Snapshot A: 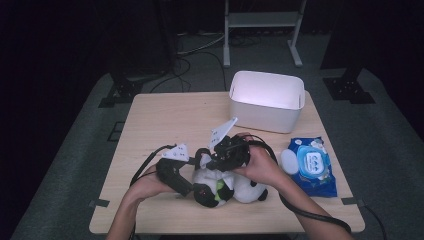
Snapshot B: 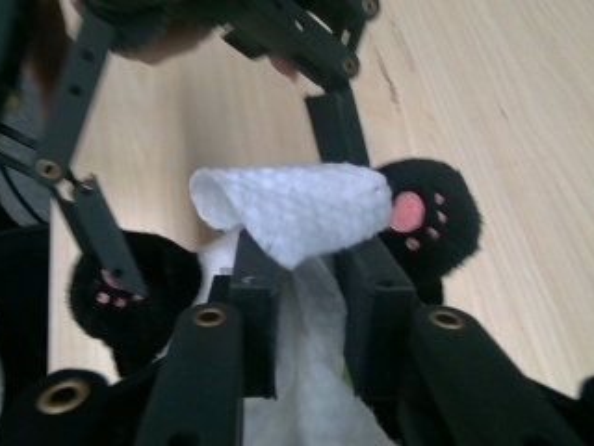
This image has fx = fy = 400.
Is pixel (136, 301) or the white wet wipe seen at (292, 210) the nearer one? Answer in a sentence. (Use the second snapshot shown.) In the depth comparison of pixel (136, 301) and the white wet wipe seen at (292, 210), the closer one is the white wet wipe seen at (292, 210).
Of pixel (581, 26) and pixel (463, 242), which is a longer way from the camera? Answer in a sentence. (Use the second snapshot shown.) Of pixel (581, 26) and pixel (463, 242), the one sitting further away is pixel (581, 26).
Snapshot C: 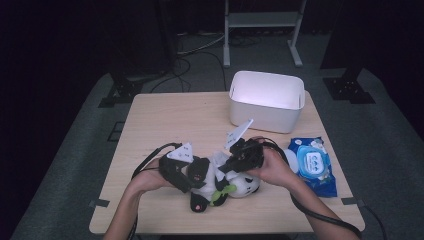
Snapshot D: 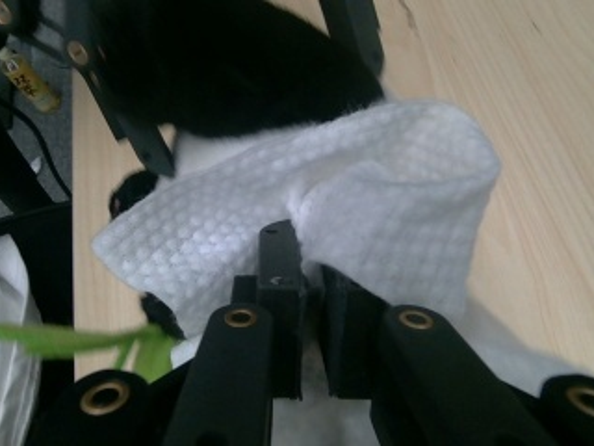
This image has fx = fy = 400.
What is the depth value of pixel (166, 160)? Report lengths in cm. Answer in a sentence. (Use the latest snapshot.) The estimated depth of pixel (166, 160) from the camera is 14.0 cm.
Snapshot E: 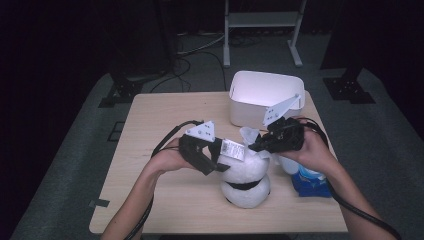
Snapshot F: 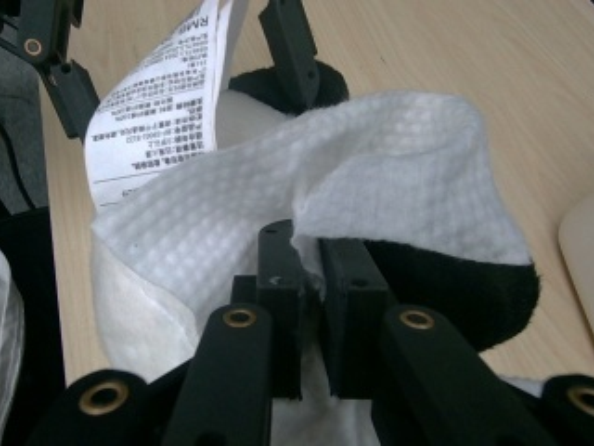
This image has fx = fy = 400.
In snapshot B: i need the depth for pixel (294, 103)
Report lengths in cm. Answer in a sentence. From the lens, pixel (294, 103) is about 31.3 cm away.
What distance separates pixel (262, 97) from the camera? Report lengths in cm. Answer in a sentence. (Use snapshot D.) From the lens, pixel (262, 97) is about 14.6 cm away.
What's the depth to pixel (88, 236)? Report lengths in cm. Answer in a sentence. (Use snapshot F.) The distance between the camera and pixel (88, 236) comes out to 32.1 cm.
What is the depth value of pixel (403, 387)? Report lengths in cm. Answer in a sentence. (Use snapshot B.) The distance between the lens and pixel (403, 387) is 7.6 cm.
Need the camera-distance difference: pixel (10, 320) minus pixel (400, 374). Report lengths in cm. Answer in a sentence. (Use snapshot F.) The distance from the camera to pixel (10, 320) exceeds that to pixel (400, 374) by 27.9 cm.
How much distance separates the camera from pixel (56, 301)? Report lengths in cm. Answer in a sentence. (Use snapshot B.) The picture puts pixel (56, 301) at a depth of 23.7 cm.
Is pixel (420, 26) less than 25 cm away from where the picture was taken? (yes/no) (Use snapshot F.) No.
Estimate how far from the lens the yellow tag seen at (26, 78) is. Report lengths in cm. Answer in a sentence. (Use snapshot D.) The distance from the camera to the yellow tag seen at (26, 78) is 101.4 cm.
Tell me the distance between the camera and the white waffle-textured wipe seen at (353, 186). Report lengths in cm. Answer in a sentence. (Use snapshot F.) The white waffle-textured wipe seen at (353, 186) sits 10.2 cm from the camera.
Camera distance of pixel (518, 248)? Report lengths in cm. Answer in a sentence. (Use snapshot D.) Relative to the camera, pixel (518, 248) sits at a depth of 24.1 cm.
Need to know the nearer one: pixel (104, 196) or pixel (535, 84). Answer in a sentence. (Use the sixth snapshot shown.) Between pixel (104, 196) and pixel (535, 84), the lens is nearest to pixel (104, 196).
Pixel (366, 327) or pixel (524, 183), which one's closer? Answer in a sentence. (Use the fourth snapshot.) Of pixel (524, 183) and pixel (366, 327), the lower depth value goes to pixel (366, 327).
